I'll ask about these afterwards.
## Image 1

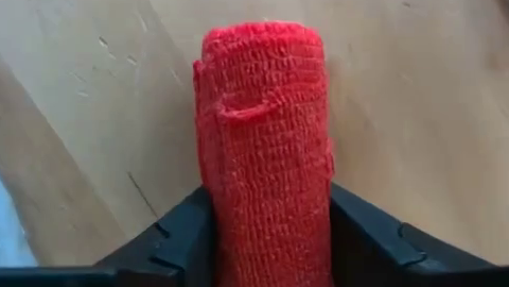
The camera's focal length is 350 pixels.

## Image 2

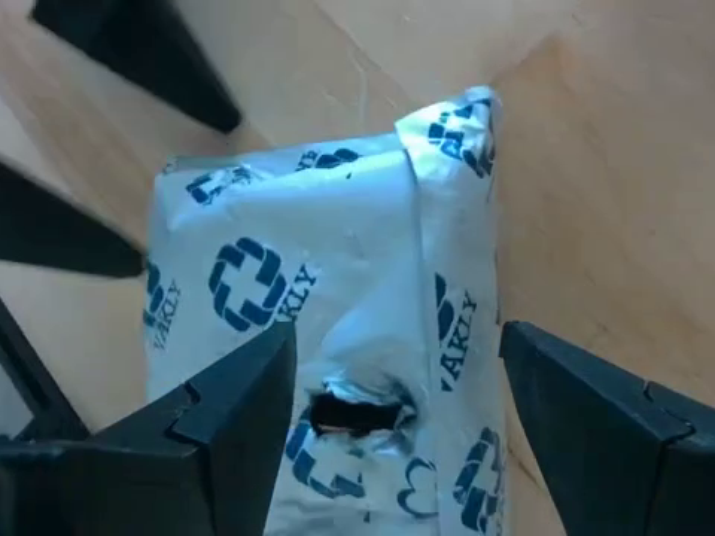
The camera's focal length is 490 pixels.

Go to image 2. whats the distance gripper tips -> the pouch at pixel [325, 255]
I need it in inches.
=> My estimate: 1.3 inches.
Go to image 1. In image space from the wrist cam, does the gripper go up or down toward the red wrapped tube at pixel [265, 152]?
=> Up, toward the red wrapped tube at pixel [265, 152].
